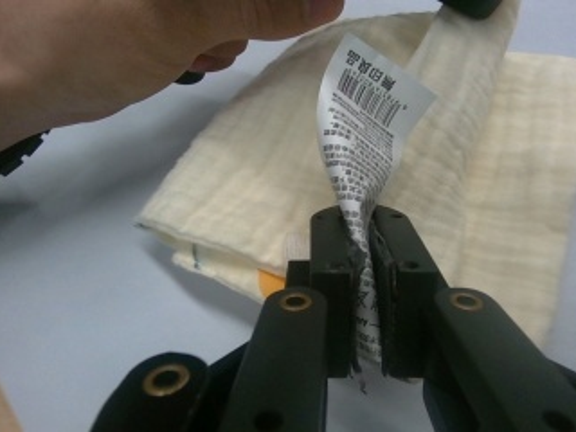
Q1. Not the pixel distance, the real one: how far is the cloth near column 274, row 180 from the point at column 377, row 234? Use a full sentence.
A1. The estimated distance from the point at column 377, row 234 to the cloth near column 274, row 180 is 2.6 inches.

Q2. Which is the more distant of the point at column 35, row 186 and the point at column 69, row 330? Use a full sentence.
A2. Between the point at column 35, row 186 and the point at column 69, row 330, the greater distance from the camera belongs to the point at column 35, row 186.

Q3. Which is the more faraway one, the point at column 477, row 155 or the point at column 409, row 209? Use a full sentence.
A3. Of the point at column 477, row 155 and the point at column 409, row 209, the camera is farther from the point at column 477, row 155.

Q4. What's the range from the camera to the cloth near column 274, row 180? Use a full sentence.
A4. From the look of it, the cloth near column 274, row 180 is 5.8 inches from the camera.

